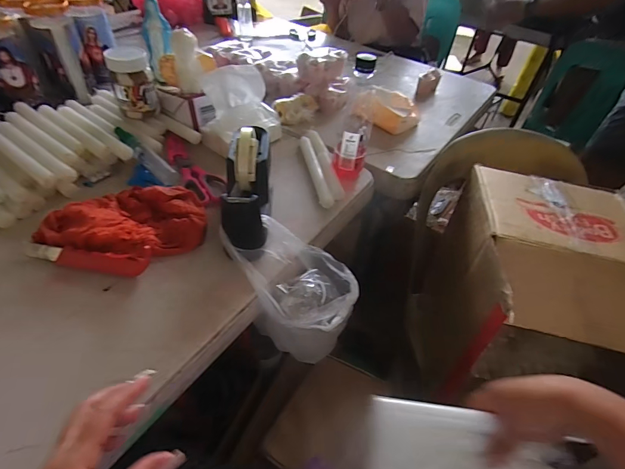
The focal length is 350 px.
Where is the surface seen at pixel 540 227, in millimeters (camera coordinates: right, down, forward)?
(344, -10, 530)

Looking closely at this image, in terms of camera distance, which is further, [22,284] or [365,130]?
[365,130]

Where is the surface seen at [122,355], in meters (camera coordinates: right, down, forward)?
(-0.212, 0.136, 0.391)

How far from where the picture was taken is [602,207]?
0.59 m

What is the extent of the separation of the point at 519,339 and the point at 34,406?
2.455 feet

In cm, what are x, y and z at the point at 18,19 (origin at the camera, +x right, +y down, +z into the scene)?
(-59.8, -43.6, 71.0)

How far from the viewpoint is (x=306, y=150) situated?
0.67 meters

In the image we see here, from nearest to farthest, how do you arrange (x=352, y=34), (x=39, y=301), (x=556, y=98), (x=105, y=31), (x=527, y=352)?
(x=39, y=301), (x=527, y=352), (x=105, y=31), (x=352, y=34), (x=556, y=98)

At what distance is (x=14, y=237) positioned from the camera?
0.50 meters

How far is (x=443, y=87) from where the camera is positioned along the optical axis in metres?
0.97

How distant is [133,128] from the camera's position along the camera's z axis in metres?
0.66

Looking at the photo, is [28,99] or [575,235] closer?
[575,235]

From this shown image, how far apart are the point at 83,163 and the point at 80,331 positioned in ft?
1.01

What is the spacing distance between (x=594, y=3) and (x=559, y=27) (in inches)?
5.82

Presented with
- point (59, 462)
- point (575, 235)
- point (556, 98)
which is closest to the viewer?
point (59, 462)

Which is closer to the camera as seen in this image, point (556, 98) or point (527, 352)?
point (527, 352)

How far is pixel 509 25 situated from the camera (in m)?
1.66

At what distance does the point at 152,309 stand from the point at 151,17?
59.7 centimetres

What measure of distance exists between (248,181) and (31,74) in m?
0.55

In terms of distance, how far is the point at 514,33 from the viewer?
1.66 metres

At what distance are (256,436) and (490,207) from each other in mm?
678

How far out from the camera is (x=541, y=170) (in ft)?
2.60

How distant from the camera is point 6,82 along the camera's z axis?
647 millimetres
